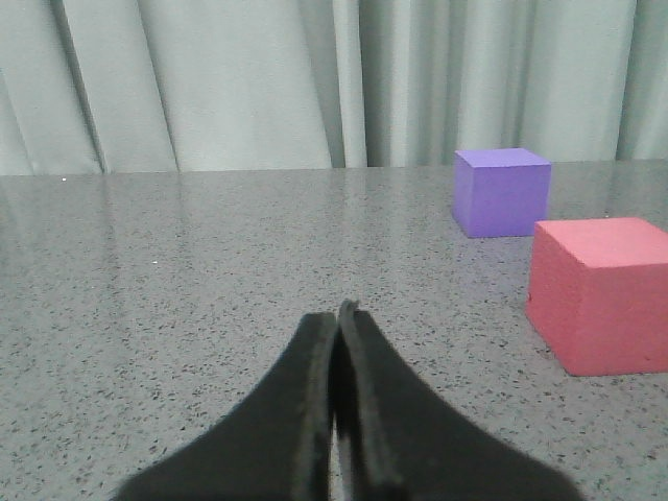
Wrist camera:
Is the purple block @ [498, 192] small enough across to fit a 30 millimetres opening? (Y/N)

N

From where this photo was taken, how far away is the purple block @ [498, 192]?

Approximately 403 millimetres

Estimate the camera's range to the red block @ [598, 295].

Approximately 234 millimetres

